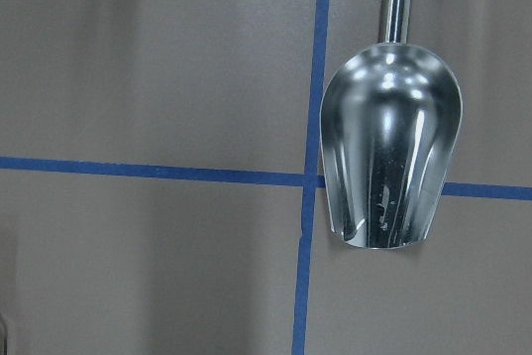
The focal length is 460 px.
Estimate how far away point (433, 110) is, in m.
0.32
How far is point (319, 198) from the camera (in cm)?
36.3
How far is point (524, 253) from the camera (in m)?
0.35
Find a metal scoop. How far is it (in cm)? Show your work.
Pixel: (390, 154)
Endpoints: (321, 112), (462, 112)
Span in pixels = 462 - 321 = 141 px
Physical span ≈ 9.9 cm
Depth = focal length × physical span / span in pixels = 460 × 9.9 / 141 = 32.3 cm
